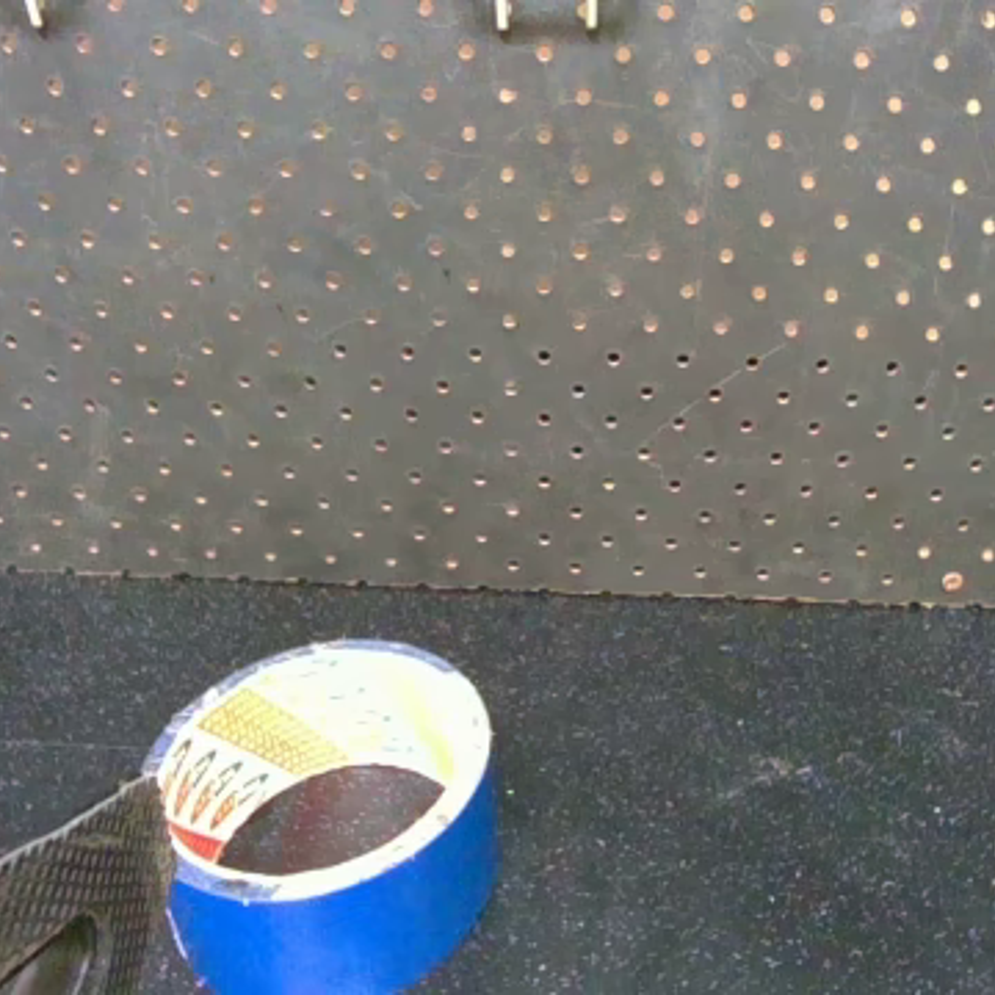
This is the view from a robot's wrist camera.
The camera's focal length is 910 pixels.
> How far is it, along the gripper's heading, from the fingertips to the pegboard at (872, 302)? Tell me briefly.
Around 24.3 centimeters forward.
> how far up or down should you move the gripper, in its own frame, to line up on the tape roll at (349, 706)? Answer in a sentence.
It's 11.5 centimeters down in the gripper's frame.
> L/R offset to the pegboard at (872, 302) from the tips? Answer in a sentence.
My estimate is 9.6 centimeters to the right.
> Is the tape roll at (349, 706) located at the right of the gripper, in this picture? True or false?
False
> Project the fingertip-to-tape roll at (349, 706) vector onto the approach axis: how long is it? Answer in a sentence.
I'd say 14.4 centimeters.
